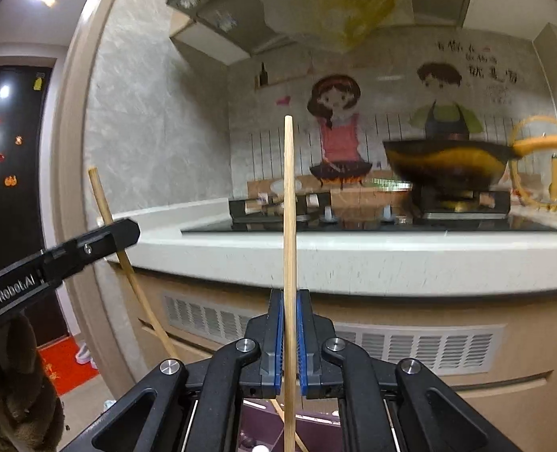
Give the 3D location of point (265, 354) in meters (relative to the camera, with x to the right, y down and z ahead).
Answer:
(-0.005, 0.045, 0.078)

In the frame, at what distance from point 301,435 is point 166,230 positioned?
524 mm

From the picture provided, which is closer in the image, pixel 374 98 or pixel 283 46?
pixel 374 98

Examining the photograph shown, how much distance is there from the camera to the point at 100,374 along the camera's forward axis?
0.50 metres

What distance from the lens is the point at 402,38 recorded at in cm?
60.9

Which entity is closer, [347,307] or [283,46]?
[347,307]

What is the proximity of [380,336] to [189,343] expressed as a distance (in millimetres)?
392

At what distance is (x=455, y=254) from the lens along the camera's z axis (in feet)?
0.64

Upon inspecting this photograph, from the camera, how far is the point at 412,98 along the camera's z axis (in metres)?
0.65

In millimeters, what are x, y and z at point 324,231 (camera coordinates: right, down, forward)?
(66, 8, 349)

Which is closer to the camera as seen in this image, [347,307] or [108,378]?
[347,307]

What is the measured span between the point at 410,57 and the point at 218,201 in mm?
897

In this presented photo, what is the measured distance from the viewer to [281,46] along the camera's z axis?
816 millimetres

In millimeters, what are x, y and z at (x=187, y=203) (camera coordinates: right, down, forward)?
(-299, -75, 774)

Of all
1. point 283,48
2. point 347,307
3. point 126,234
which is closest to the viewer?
point 126,234

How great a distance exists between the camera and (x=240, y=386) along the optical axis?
0.07 m

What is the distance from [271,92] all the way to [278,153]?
0.26m

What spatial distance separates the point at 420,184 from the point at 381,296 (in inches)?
11.15

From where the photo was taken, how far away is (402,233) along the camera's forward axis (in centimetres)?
28.4

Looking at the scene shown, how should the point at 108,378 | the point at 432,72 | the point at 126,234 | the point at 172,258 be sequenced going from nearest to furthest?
the point at 126,234
the point at 172,258
the point at 108,378
the point at 432,72

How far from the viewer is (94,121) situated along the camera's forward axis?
456 millimetres

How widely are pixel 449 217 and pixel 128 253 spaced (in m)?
0.64

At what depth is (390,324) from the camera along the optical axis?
0.852ft
